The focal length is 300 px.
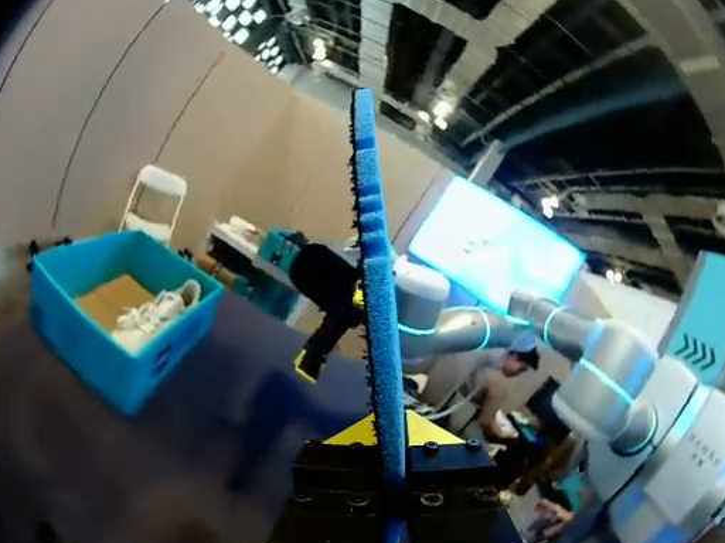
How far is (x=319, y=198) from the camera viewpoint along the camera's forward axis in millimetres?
2393

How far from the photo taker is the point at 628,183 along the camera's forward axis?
11.480ft

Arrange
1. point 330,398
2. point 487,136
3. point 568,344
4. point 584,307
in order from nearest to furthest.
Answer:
1. point 568,344
2. point 330,398
3. point 584,307
4. point 487,136

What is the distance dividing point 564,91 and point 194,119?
4.535 m

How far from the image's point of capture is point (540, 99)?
3.558 metres

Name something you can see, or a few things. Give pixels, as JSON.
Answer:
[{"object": "insole", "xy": [377, 307]}]

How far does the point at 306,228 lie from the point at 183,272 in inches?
71.29

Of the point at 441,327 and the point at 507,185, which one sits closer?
the point at 441,327

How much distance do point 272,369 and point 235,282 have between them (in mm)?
1169

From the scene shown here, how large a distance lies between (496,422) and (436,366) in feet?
2.115

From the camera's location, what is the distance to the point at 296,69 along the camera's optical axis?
594.5 centimetres

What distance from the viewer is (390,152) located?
2267 millimetres

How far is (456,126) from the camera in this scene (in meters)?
5.850

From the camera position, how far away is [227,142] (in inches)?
87.12

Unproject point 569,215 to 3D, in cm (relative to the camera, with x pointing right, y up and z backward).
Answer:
(474.6, 142.7, -567.8)

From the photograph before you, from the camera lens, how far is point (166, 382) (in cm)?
45.9

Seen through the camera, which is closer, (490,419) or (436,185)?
(490,419)

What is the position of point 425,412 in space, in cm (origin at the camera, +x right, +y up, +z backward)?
(34.6, -79.6, -153.6)
